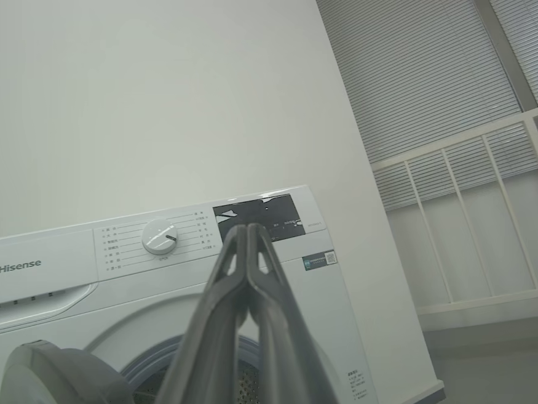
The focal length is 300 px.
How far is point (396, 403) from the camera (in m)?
1.177
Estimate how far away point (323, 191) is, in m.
1.248
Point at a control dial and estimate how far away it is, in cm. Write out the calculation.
Position in the image: (158, 237)
Opposite edges: (141, 237), (177, 237)
Apparent size = 177 - 141 = 36 px
True size ≈ 5.6 cm
Distance from the camera = focal length · true size / apparent size = 300 · 5.6 / 36 = 46.7 cm
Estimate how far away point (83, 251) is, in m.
0.454
